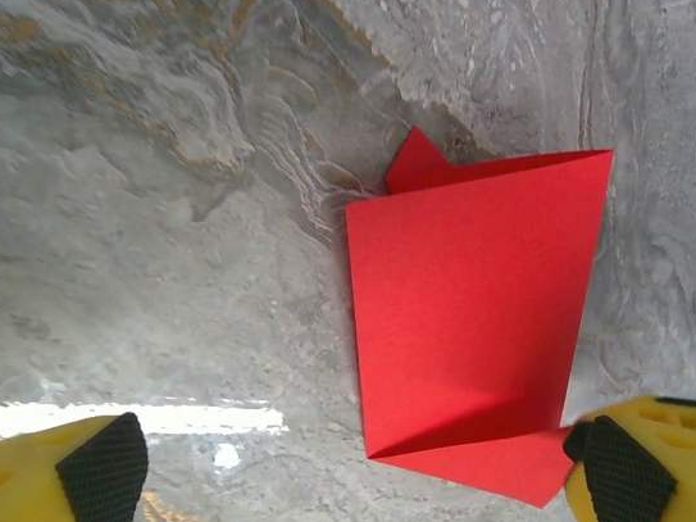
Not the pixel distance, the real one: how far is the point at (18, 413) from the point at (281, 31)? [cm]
10.9
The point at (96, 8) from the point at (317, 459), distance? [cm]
14.1
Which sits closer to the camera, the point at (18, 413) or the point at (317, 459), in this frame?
point at (18, 413)
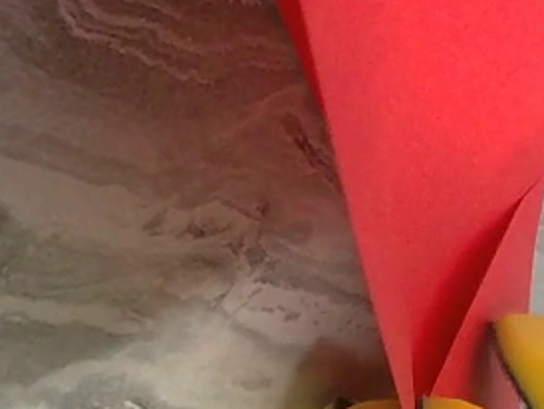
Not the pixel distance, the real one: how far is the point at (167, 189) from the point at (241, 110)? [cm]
1.4
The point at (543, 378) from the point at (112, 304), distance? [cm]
6.1
